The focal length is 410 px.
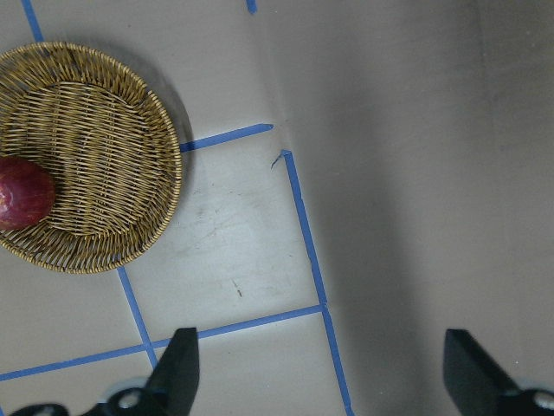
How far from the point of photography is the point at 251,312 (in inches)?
20.82

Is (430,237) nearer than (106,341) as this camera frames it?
Yes

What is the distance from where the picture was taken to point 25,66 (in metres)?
0.430

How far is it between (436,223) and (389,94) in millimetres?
168

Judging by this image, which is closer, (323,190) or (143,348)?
(323,190)

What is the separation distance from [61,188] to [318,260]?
0.323m

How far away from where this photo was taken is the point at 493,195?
48.8cm

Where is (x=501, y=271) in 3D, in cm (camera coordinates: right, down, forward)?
(27.7, 8.2, 51.5)

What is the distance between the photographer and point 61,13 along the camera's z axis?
1.423ft

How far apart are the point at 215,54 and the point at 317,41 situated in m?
0.112

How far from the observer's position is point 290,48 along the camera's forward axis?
17.45 inches

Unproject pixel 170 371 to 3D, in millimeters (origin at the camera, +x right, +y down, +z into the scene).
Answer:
(-33, 48, 117)

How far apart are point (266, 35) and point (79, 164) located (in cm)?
26.1

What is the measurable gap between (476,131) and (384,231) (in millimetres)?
157

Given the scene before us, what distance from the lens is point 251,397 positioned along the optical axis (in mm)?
564

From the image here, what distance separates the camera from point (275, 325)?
1.752 ft

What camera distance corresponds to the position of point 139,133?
46.4 centimetres

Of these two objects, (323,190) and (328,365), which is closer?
(323,190)

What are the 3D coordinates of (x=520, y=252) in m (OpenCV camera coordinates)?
(0.297, 0.057, 0.508)

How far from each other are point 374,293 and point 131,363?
1.120ft

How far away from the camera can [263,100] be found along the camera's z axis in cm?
45.8
